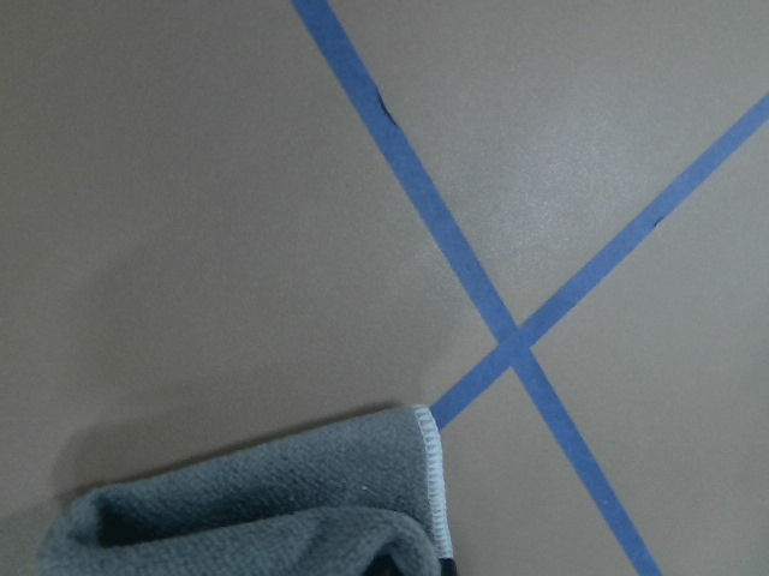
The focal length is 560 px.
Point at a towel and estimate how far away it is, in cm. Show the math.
Pixel: (343, 498)
Edges: (94, 490), (443, 490)
Apparent size = 443 - 94 = 349 px
Physical size ≈ 10.6 cm
Distance from the camera = focal length · physical size / apparent size = 560 · 10.6 / 349 = 17.0 cm
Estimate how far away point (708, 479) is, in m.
0.259
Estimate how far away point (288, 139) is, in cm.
16.9
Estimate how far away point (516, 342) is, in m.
0.208
